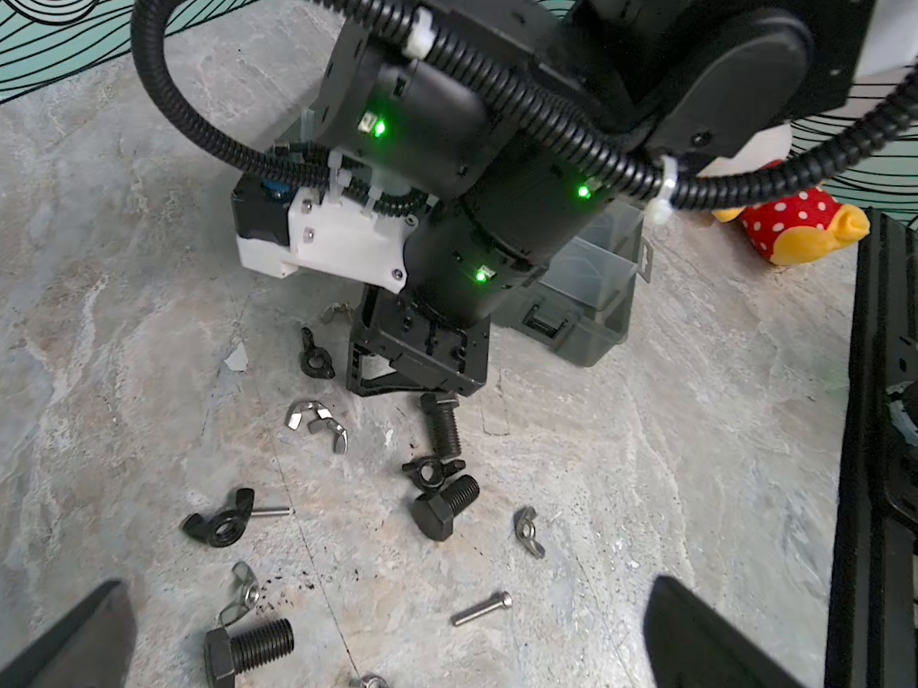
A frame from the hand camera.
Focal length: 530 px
would 20 centimetres of forward travel leave the gripper short of the black bolt near x=235, y=652
No.

Report the depth value at the thin screw near x=498, y=600. Reply in plain English.
It's about 30.2 centimetres away.

Is the tool tip left of the thin screw near x=498, y=600?
Yes.

My fingers vs the black bolt near x=235, y=652: how far apart, left to right? Reply in plain English.
7.4 centimetres left, approximately.

